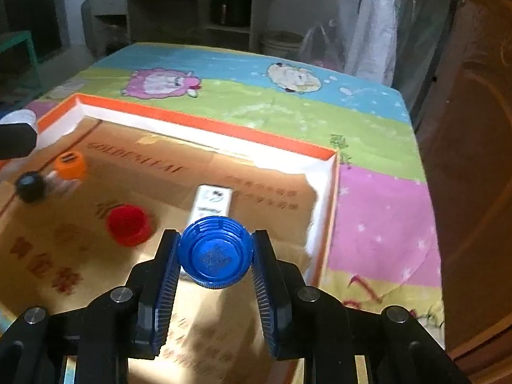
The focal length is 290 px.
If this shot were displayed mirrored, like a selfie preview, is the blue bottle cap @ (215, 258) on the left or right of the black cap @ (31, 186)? left
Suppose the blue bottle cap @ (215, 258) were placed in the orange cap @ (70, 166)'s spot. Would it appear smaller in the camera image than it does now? yes
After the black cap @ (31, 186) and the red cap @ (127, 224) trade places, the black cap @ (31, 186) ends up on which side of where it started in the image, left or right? right
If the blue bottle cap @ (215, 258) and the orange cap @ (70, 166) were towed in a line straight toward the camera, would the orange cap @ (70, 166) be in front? no
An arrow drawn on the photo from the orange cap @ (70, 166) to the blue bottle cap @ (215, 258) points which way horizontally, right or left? right
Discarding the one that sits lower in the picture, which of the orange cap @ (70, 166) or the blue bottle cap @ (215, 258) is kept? the orange cap
